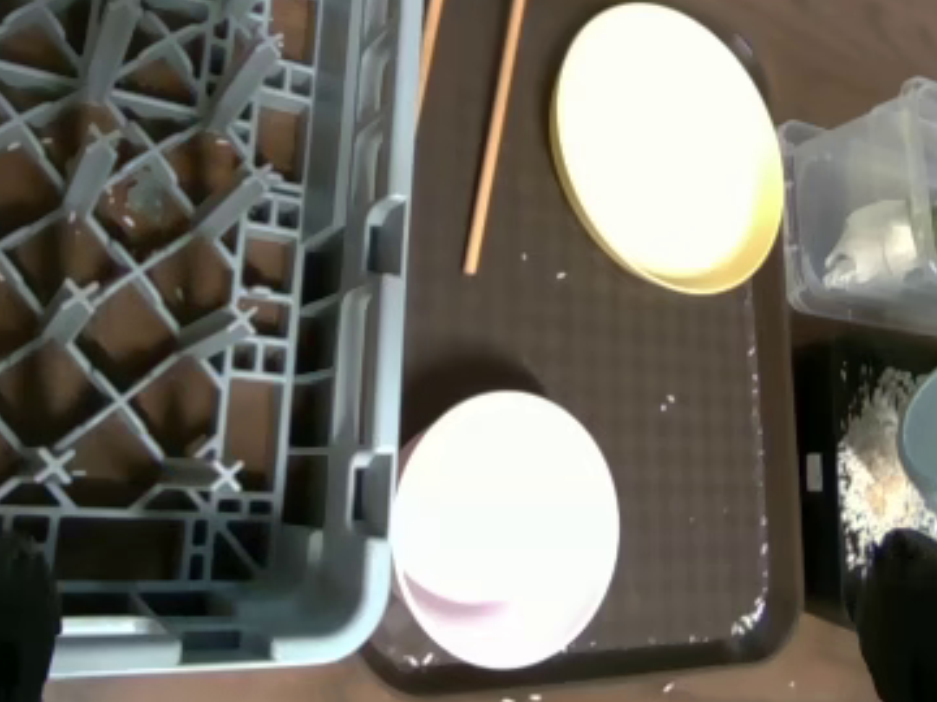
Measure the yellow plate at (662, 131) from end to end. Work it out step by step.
True size ≈ 18.4 cm
Edge pixels: (618, 6), (713, 292)
Size in the image = √((713 − 618)² + (292 − 6)²) = 301 px
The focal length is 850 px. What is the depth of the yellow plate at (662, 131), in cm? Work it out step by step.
Distance from the camera = focal length × true size ÷ size in the image = 850 × 18.4 ÷ 301 = 52.0 cm
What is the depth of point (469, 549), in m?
0.406
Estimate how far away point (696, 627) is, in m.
0.475
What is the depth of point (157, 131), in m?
0.372
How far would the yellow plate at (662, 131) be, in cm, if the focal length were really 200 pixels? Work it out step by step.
Distance from the camera = focal length × true size ÷ size in the image = 200 × 18.4 ÷ 301 = 12.2 cm
